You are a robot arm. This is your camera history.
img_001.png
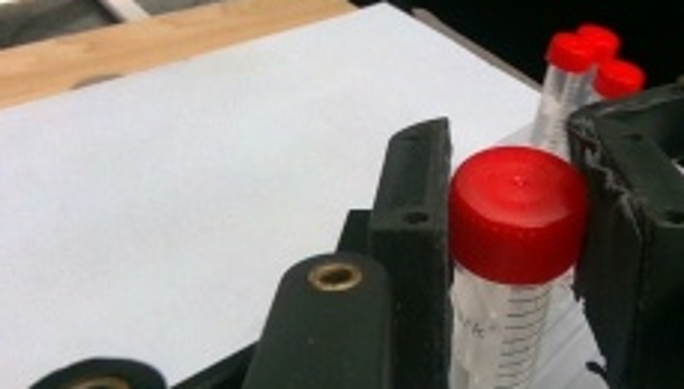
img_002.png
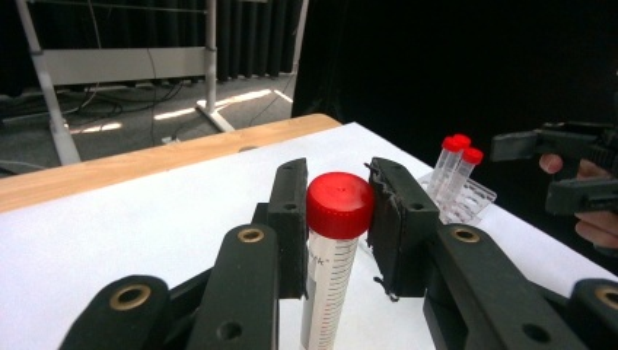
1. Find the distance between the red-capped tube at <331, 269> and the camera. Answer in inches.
3.7
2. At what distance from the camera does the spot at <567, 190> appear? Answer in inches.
8.3
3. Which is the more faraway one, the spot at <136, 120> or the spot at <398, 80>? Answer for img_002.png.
spot at <136, 120>
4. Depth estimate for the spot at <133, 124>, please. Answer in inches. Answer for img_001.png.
16.3
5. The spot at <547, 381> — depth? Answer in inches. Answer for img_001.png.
11.8
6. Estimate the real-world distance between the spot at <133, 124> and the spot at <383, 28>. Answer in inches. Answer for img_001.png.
9.1
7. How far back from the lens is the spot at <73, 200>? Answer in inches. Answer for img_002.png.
14.3
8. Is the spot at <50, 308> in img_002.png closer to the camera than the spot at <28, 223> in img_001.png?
Yes.
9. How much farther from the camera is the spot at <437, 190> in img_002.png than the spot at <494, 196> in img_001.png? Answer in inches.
12.2
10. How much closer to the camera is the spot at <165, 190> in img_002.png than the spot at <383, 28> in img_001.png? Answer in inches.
5.7
